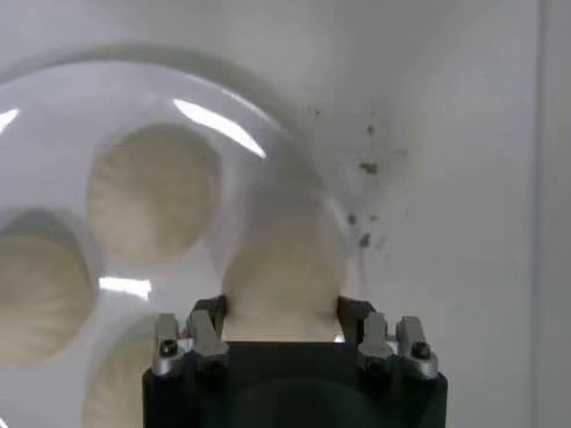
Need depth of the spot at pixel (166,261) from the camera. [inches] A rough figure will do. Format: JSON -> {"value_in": 10}
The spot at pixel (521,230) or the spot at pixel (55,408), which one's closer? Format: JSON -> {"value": "spot at pixel (55,408)"}
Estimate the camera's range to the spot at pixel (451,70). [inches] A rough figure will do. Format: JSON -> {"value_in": 13}
